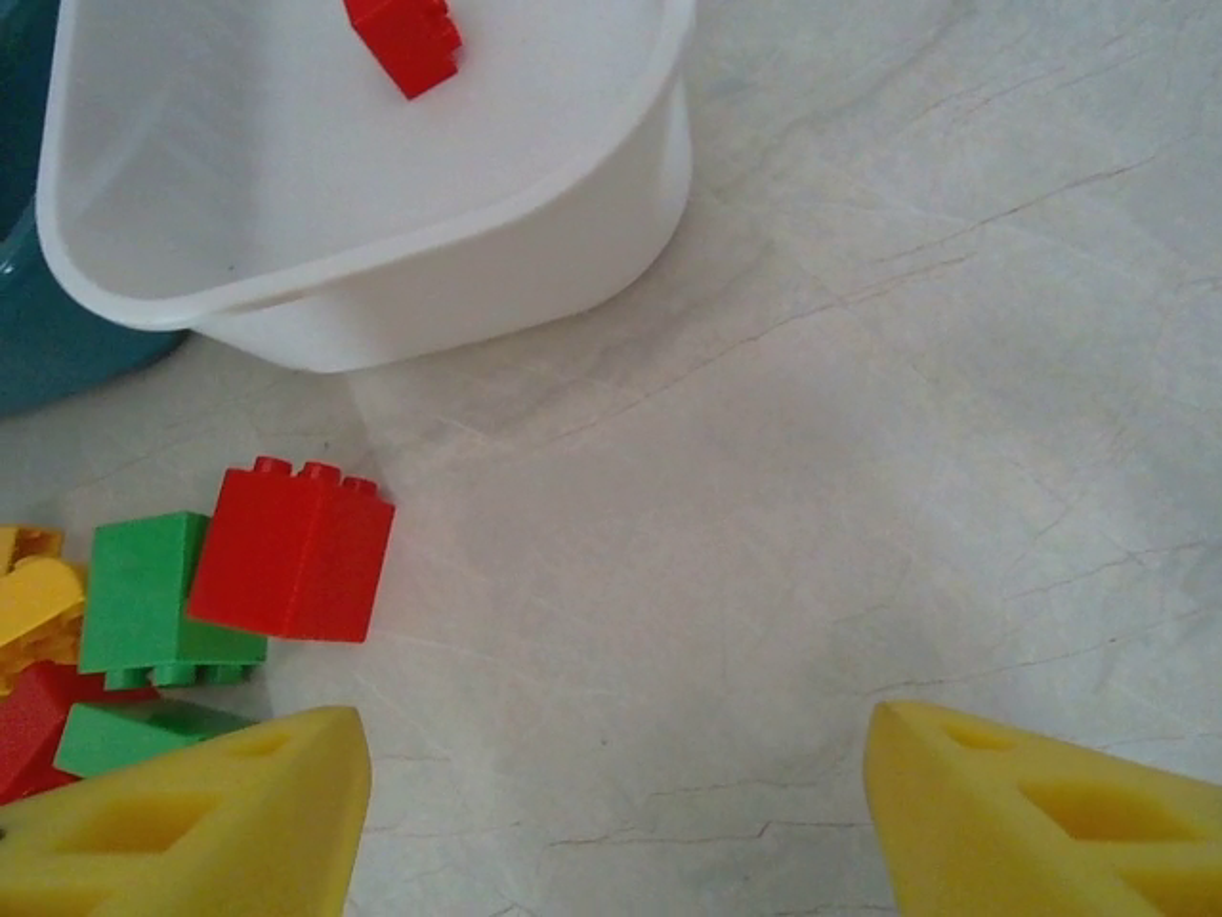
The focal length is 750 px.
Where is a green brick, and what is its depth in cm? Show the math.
Position in the image: (163, 597)
Opposite edges: (169, 514), (175, 686)
Apparent size = √((175 - 169)² + (686 - 514)²) = 172 px
Actual size ≈ 4.3 cm
Depth = focal length × actual size / apparent size = 750 × 4.3 / 172 = 18.8 cm
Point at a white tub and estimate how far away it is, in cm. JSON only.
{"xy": [478, 270], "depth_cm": 16.1}
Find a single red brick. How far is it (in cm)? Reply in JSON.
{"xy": [405, 39], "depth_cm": 22.5}
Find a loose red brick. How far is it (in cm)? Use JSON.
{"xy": [298, 554], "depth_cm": 17.7}
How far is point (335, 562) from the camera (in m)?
0.19
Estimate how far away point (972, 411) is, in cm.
16.8
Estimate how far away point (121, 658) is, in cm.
18.6
